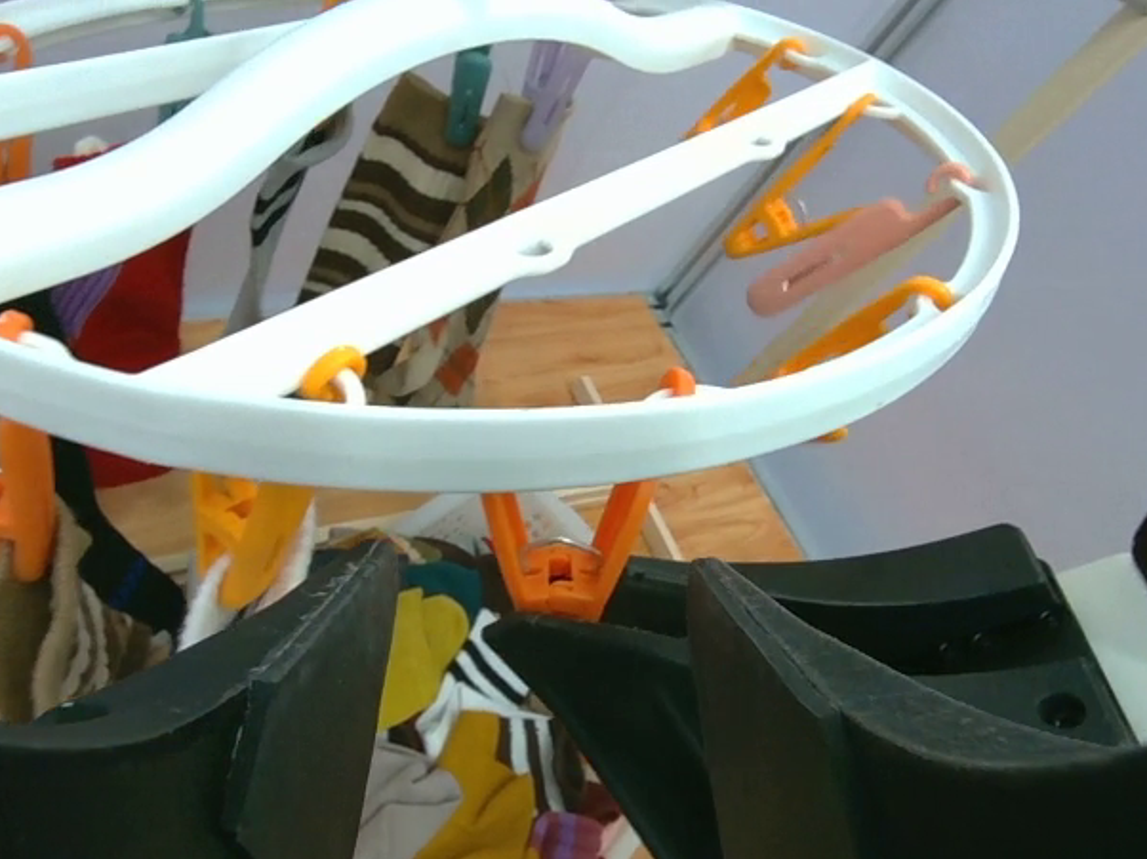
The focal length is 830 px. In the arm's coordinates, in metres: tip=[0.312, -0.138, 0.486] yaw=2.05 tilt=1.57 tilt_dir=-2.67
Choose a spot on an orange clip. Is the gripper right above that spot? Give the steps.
Orange clip: at (559, 574)
Spot straight below the gripper: (538, 561)
Error right in the picture ≈ 0.015 m
Error up in the picture ≈ 0.015 m
Picture right, in the arm's axes = (cos(yaw), sin(yaw)) = (cos(2.05), sin(2.05)) = (-0.461, 0.887)
Picture up, in the arm's axes = (-sin(yaw), cos(yaw)) = (-0.887, -0.461)
Move = error right × picture right + error up × picture up = 0.015 × (-0.461, 0.887) + 0.015 × (-0.887, -0.461) = (-0.020, 0.006) m
Goal = tip + move = (0.312, -0.138) + (-0.020, 0.006) = (0.292, -0.132) m
Length of the move = √((-0.020)² + 0.006²) = 0.021 m
Lined up (within 0.02 m)? 0.021 ≥ 0.02, so no
